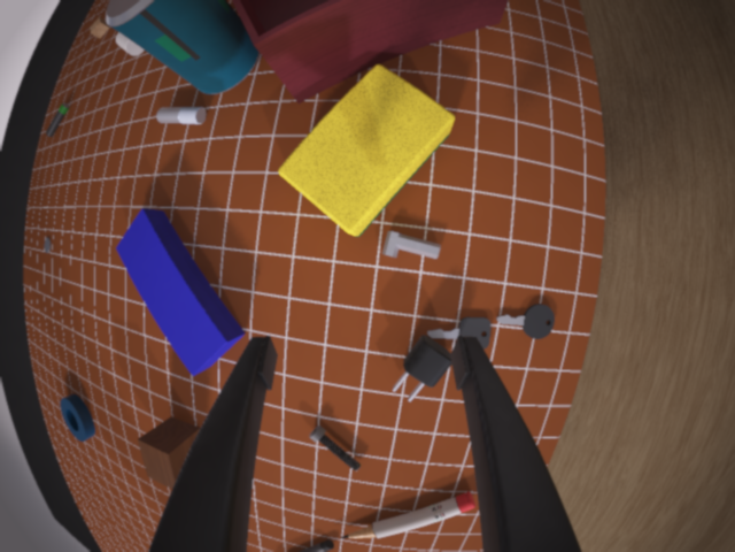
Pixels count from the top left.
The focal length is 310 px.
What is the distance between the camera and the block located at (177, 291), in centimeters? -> 19.7 centimeters
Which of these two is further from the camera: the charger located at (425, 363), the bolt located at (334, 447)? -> the bolt
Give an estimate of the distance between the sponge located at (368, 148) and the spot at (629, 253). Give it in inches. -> 24.9 inches
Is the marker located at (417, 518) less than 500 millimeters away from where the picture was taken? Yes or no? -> yes
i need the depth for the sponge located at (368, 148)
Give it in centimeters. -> 17.2 centimeters
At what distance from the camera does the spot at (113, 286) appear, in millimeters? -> 238 millimeters
